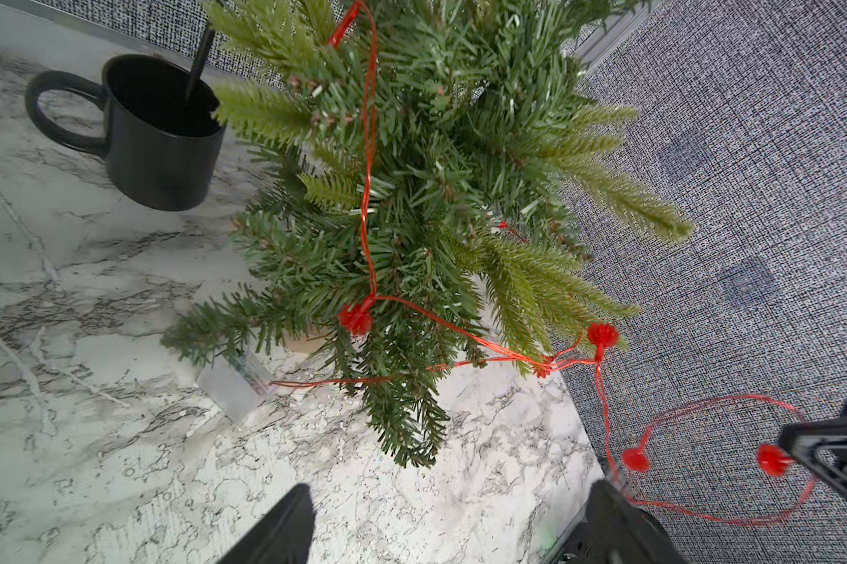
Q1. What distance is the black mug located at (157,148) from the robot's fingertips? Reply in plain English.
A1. The gap from the gripper tips to the black mug located at (157,148) is around 340 millimeters.

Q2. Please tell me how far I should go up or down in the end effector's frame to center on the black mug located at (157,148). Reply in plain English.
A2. The up/down move of the end effector in its own frame that lines it up with the black mug located at (157,148) is 70 millimeters up.

